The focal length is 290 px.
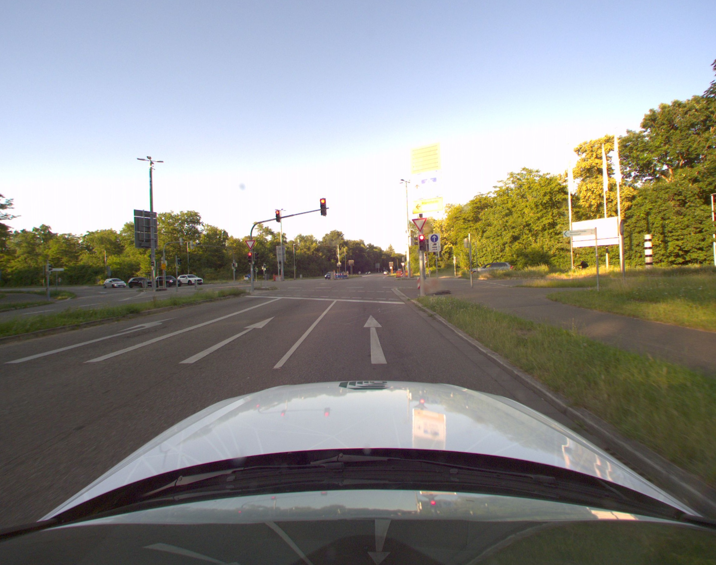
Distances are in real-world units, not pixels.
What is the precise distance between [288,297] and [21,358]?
11469mm

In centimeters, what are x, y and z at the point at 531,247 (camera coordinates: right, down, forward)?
(2724, -554, 4596)

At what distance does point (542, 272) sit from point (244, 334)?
27.3 metres

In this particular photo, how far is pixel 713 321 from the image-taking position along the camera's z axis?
5944 mm

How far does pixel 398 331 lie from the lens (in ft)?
23.5

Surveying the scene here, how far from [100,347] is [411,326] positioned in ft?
22.8

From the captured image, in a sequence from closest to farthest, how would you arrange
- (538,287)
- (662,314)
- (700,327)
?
1. (700,327)
2. (662,314)
3. (538,287)

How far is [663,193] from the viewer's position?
117ft

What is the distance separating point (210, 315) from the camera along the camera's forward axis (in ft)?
33.9

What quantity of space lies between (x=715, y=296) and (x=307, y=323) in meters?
11.8

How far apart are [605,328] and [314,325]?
22.1 feet

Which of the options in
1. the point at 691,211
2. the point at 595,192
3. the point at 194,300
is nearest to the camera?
the point at 194,300

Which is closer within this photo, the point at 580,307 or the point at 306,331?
the point at 306,331

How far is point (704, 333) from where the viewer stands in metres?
5.46

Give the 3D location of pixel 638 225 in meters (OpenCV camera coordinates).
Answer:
(36.29, -7.25, 37.67)

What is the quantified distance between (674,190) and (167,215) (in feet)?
316

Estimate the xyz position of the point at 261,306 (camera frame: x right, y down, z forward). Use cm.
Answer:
(-414, 100, 1267)

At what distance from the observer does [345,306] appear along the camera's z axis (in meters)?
11.9

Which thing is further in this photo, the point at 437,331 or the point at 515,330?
the point at 437,331

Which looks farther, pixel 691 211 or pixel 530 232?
pixel 530 232

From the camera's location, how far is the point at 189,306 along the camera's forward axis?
43.9ft

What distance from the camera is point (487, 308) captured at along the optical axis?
356 inches

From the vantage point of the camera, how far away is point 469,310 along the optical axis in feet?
26.3
